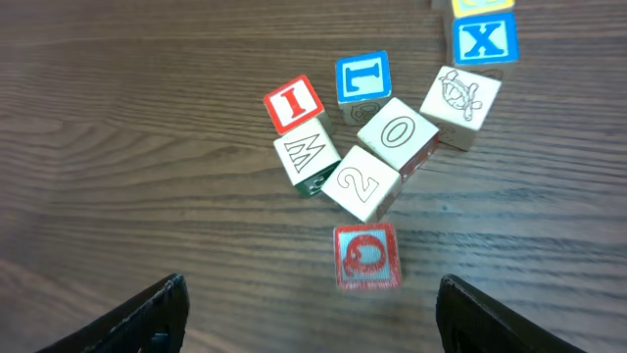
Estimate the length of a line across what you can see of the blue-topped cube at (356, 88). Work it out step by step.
True size ≈ 3.0 cm
Endpoints: (337, 91), (391, 85)
Size in pixels = √((391 − 337)² + (91 − 85)²) = 54 px
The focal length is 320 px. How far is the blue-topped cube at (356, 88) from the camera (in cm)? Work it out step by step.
Distance = focal length × true size / size in pixels = 320 × 3.0 / 54 = 17.8 cm
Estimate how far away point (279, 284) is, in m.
0.19
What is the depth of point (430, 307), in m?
0.16
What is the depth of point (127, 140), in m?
0.26
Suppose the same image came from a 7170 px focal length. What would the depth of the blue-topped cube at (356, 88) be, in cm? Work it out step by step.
Distance = focal length × true size / size in pixels = 7170 × 3.0 / 54 = 398.3 cm
